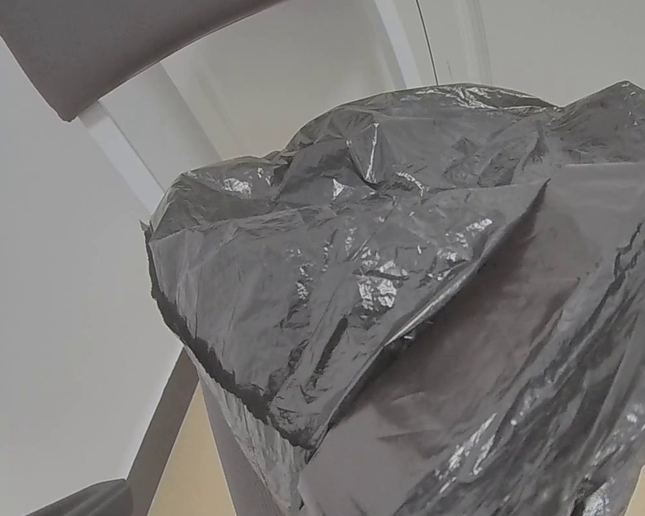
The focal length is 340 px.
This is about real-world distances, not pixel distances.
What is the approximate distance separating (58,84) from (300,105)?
0.374 metres

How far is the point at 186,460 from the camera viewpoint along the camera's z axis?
0.629 metres

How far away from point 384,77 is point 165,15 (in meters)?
0.322

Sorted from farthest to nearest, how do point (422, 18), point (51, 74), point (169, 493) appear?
point (169, 493) → point (422, 18) → point (51, 74)

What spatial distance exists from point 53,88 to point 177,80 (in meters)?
0.336

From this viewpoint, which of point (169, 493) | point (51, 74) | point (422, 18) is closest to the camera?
point (51, 74)

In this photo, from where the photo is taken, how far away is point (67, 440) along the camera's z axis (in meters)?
0.447

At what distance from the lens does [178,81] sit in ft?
1.721

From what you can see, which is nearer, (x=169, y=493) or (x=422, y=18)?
(x=422, y=18)

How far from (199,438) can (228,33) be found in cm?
78.7

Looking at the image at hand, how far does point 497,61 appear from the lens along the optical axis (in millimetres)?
424

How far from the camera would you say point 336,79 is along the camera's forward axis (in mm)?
498

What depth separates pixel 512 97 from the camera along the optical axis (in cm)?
28.4

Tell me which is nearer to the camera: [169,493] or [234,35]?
[234,35]

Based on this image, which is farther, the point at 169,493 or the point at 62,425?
the point at 169,493

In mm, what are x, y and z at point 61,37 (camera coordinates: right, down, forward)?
(-206, -196, 212)

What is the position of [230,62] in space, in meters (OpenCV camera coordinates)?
(-0.136, -0.315, 0.502)

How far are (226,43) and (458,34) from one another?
0.331 m

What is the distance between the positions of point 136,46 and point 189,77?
0.995 ft

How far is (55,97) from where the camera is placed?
0.232 metres

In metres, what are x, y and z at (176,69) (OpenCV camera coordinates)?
(-0.230, -0.322, 0.510)

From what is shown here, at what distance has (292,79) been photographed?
0.511 m

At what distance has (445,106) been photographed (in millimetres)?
273
